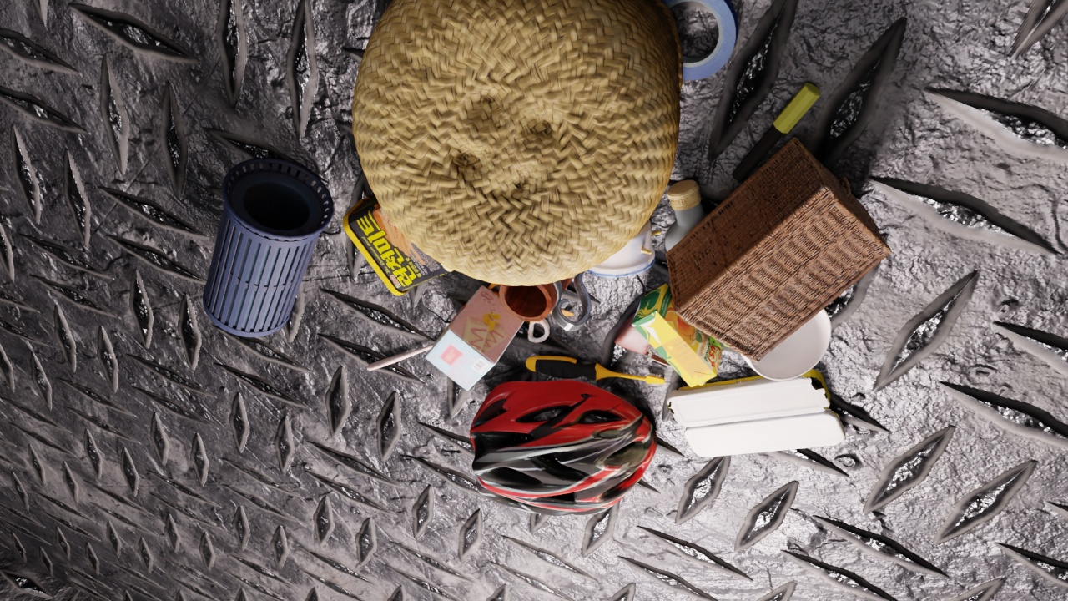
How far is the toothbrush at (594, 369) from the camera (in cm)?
105.8
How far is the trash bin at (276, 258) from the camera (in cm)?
107.5
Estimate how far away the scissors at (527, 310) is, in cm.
103.9
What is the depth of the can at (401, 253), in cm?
100.1
